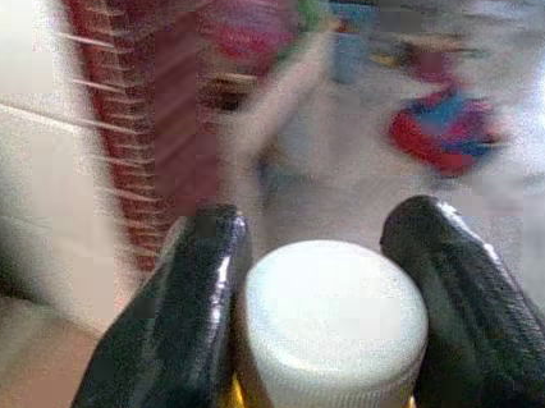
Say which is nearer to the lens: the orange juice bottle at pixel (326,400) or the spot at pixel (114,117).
orange juice bottle at pixel (326,400)
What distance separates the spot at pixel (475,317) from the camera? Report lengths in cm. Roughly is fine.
6
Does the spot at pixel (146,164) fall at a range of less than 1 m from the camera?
Yes
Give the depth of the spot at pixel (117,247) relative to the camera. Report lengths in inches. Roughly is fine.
30
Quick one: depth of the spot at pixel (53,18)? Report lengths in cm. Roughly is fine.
53
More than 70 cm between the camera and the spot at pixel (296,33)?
Yes
